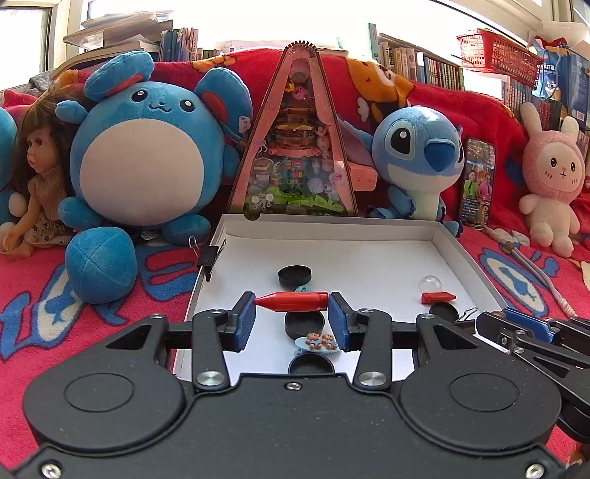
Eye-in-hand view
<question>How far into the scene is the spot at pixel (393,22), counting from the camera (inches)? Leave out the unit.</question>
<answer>18.2</answer>
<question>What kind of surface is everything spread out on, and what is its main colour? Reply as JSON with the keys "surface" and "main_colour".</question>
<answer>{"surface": "patterned blanket", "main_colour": "red"}</answer>
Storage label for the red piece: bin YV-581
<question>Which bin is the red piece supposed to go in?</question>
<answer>The red piece should go in bin YV-581.</answer>
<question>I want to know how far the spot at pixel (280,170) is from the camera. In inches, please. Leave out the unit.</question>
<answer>13.2</answer>
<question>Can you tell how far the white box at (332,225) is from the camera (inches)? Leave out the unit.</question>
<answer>13.5</answer>
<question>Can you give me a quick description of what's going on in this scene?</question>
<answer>A black two-fingered gripper holds a small red object above a shallow white tray that has a few little items in it, including some round black pieces. Behind the tray, plush toys, a doll and a pink triangular toy playset are lined up on a colourful blanket. Rows of books and a red basket can be seen further back, near bright windows.</answer>
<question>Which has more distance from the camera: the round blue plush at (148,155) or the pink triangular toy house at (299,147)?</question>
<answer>pink triangular toy house</answer>
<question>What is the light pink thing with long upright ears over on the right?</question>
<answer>It is a plush toy that looks like a bunny.</answer>
